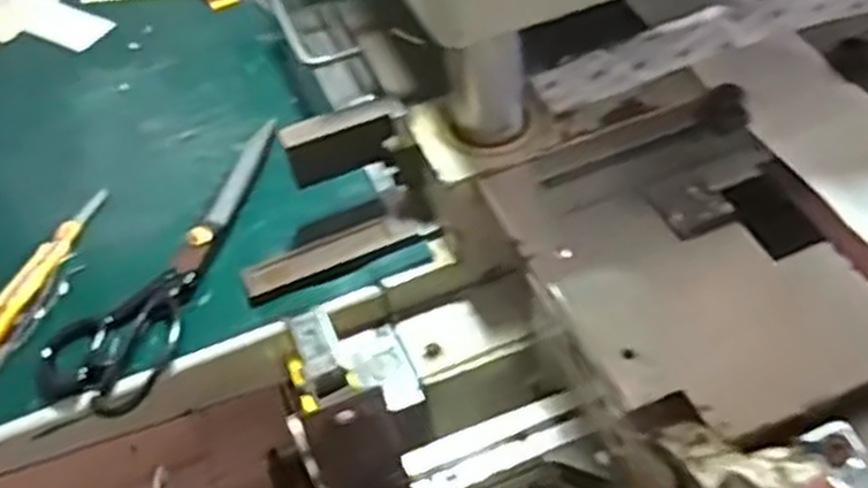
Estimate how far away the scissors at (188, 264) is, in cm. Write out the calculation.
Opposite edges: (273, 140), (36, 377)
Real size parallel to the image plane ~ 22.9 cm
Size in pixels = sqrt((273 - 36)**2 + (377 - 140)**2) = 335 px
Focal length ~ 920 px
Distance from the camera = focal length * real size / size in pixels = 920 * 22.9 / 335 = 62.9 cm
